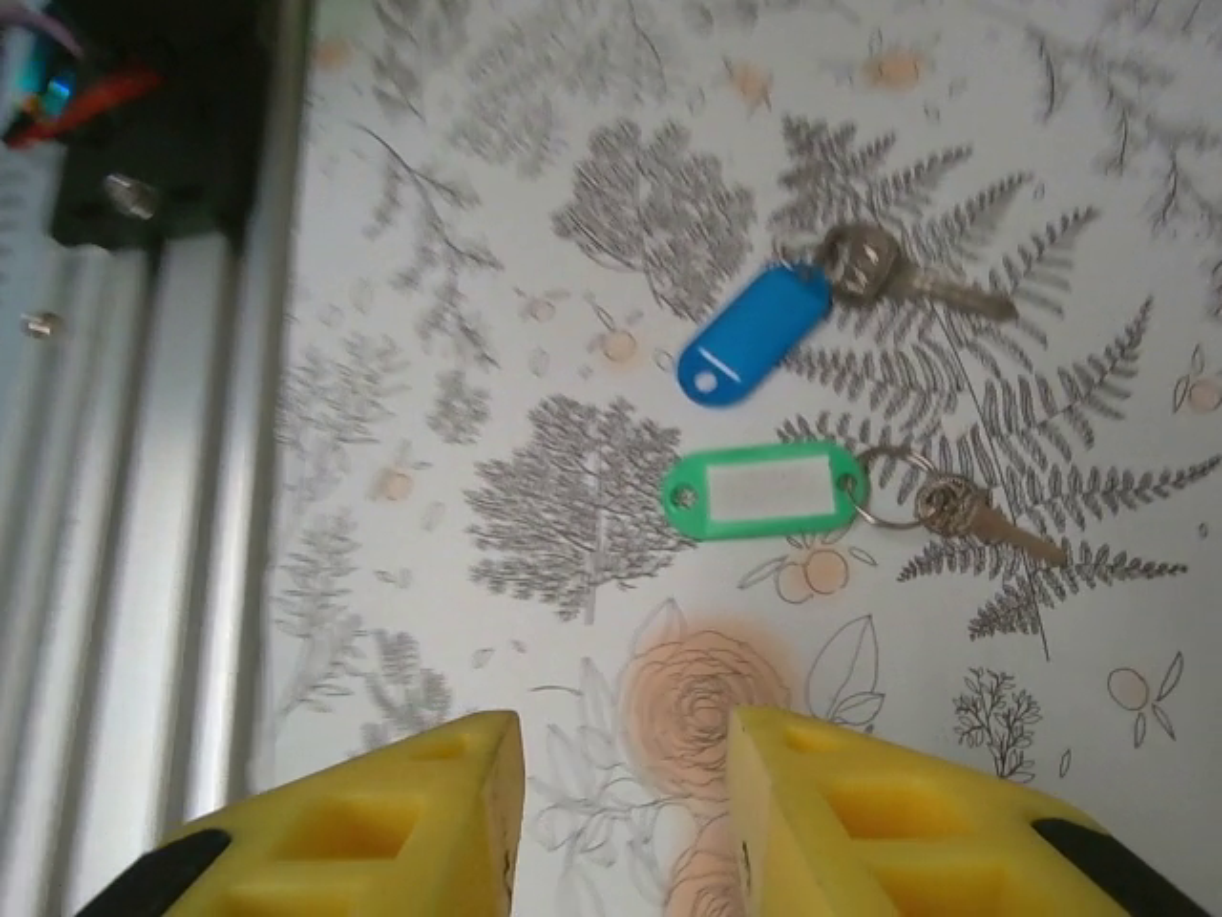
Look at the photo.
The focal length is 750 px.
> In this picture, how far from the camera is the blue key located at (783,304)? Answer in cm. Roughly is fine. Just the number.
20
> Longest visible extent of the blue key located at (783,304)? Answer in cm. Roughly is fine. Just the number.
5
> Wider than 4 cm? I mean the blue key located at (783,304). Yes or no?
No.
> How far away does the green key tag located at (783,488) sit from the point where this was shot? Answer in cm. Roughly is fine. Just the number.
18
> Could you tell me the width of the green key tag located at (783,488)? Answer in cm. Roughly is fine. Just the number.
2
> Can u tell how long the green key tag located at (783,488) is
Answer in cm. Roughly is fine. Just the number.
5
